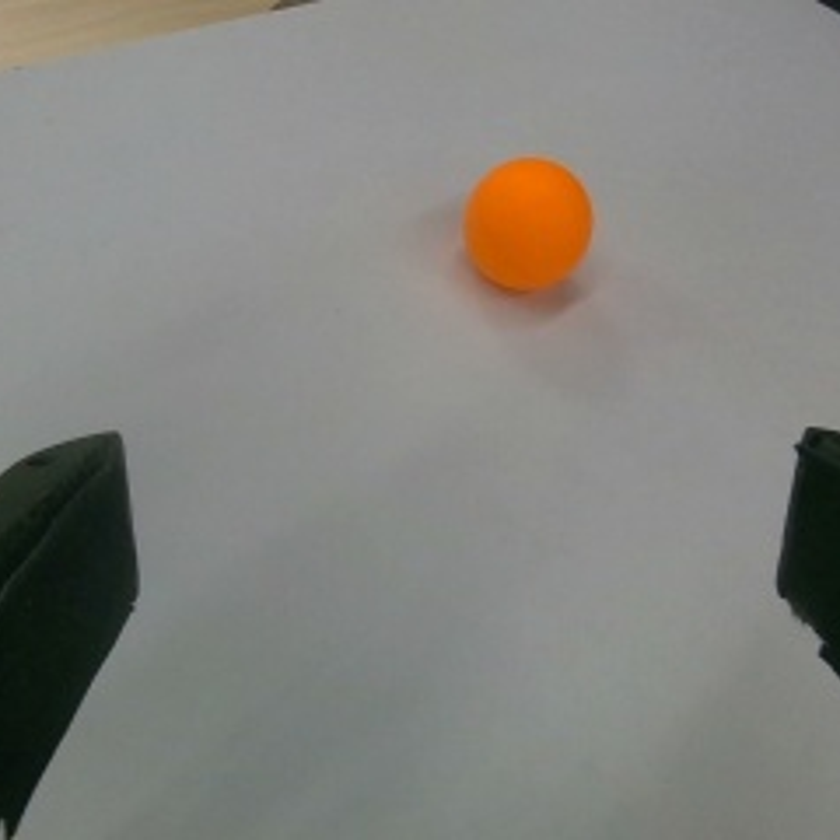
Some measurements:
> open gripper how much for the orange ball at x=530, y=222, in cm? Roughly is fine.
The orange ball at x=530, y=222: about 4 cm.
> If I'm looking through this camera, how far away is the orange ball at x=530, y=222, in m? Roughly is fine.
The depth is 0.22 m.
